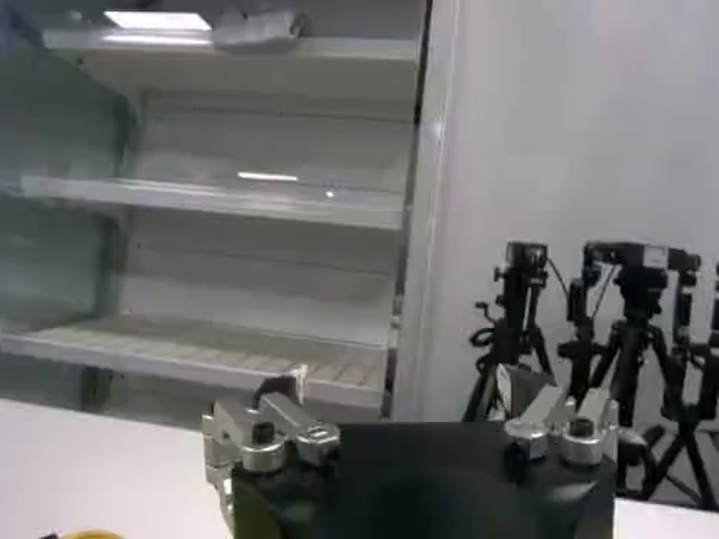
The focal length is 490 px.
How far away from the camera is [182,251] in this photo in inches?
57.71

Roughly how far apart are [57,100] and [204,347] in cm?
72.5

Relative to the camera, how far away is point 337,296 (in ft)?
4.480

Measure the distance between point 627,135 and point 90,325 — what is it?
5.254 feet

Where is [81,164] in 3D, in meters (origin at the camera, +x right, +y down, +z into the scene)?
(-0.746, -0.281, 1.361)

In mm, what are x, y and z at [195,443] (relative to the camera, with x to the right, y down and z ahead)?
(-177, 188, 535)

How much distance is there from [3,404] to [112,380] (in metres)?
0.958

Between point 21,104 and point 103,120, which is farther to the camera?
point 103,120

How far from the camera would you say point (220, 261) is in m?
1.441

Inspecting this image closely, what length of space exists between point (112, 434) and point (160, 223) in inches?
40.88

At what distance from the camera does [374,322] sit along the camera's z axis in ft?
4.406

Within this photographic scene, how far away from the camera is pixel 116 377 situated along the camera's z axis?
4.890 feet

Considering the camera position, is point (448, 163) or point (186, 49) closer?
point (186, 49)

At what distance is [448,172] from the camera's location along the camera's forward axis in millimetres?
1469

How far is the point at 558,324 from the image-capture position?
138.9 centimetres

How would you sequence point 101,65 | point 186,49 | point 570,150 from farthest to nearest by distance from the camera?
1. point 570,150
2. point 101,65
3. point 186,49

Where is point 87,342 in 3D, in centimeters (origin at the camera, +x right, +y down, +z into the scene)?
(-62.5, 16.8, 115.7)

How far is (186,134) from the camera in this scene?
4.845 feet

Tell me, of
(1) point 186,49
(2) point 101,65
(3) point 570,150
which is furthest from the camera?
(3) point 570,150

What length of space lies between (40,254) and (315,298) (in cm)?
69.3

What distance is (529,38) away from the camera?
1.426 meters

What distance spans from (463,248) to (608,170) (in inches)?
19.21
